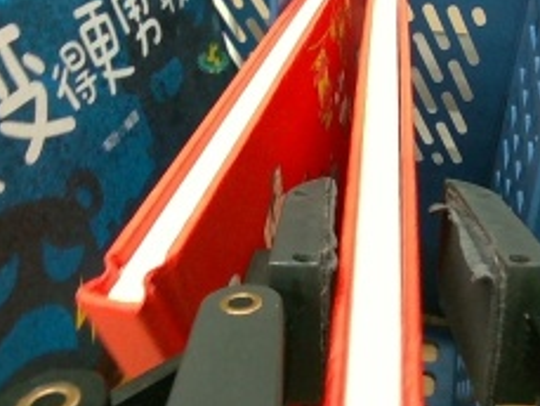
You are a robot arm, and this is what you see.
depth from camera for the surface at (x=293, y=152) -> 13 cm.
8 cm — is the surface at (x=255, y=312) closer than that to the camera? True or false? -> True.
Is it the surface at (x=427, y=1) or the surface at (x=489, y=227) that's closer to the camera? -> The surface at (x=489, y=227).
Find the distance between the surface at (x=255, y=312) and the surface at (x=10, y=8). -> 12 cm.
Depth estimate for the surface at (x=10, y=8), please. -> 15 cm.
